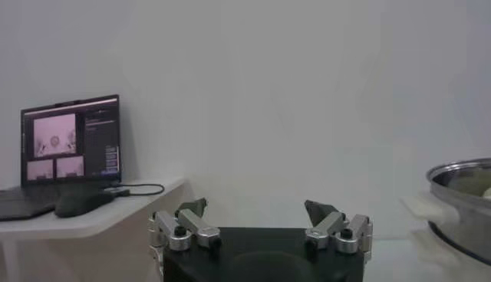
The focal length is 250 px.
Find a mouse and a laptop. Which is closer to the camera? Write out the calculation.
Mouse: at (75, 204), depth ≈ 44.6 cm
Laptop: at (70, 152), depth ≈ 71.2 cm
Compare the depths: 44.6 < 71.2
Closer to the camera: mouse
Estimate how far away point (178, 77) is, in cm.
70.1
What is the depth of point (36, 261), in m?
0.805
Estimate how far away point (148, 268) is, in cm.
74.5
